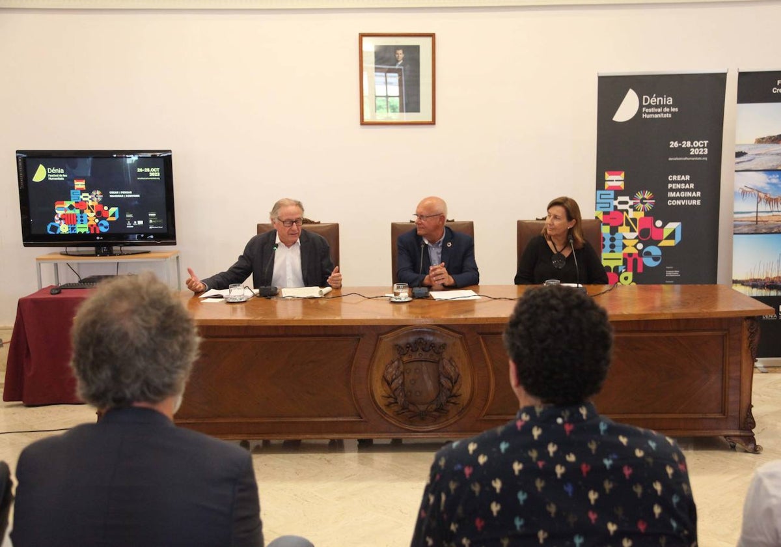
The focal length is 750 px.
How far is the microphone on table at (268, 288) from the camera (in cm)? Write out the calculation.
Endpoints: (276, 243), (275, 296)
Physical size ≈ 25.8 cm
Size in the image = sqrt((276 - 275)^2 + (296 - 243)^2) = 53 px
Depth = focal length * physical size / size in the image = 750 * 25.8 / 53 = 365.1 cm
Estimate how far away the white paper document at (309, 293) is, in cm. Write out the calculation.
Endpoints: (280, 292), (331, 291)
Physical size ≈ 25.1 cm
Size in the image = sqrt((331 - 280)^2 + (292 - 291)^2) = 51 px
Depth = focal length * physical size / size in the image = 750 * 25.1 / 51 = 369.1 cm
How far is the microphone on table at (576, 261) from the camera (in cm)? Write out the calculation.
Endpoints: (569, 240), (579, 288)
Physical size ≈ 25.4 cm
Size in the image = sqrt((579 - 569)^2 + (288 - 240)^2) = 49 px
Depth = focal length * physical size / size in the image = 750 * 25.4 / 49 = 388.8 cm
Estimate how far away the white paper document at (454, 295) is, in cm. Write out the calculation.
Endpoints: (430, 296), (478, 294)
Physical size ≈ 22.4 cm
Size in the image = sqrt((478 - 430)^2 + (296 - 294)^2) = 48 px
Depth = focal length * physical size / size in the image = 750 * 22.4 / 48 = 350.0 cm
